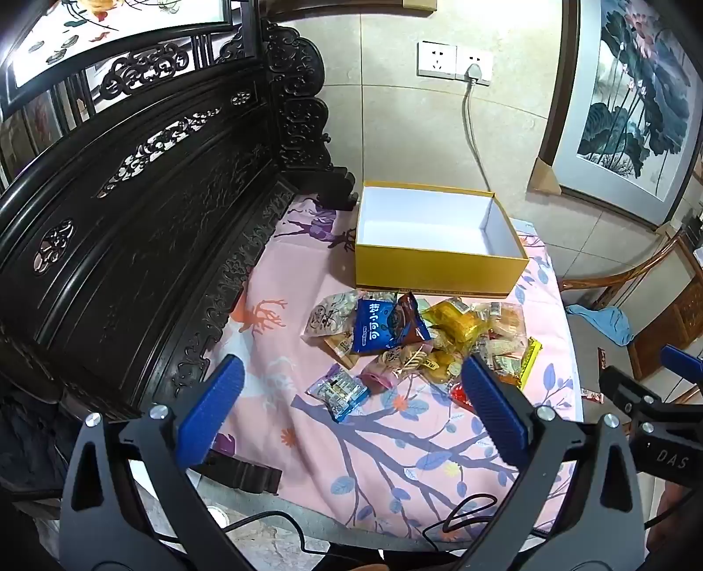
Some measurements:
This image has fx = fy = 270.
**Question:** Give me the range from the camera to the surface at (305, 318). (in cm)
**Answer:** About 49.7 cm from the camera.

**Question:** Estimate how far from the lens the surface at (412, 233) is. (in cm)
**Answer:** Depth: 64.1 cm.

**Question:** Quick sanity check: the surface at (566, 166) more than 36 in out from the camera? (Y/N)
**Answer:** N

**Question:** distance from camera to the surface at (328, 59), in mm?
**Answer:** That's 476 mm.

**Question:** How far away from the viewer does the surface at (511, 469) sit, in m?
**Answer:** Maybe 0.292 m.

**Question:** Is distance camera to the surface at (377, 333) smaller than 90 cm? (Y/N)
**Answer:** Y

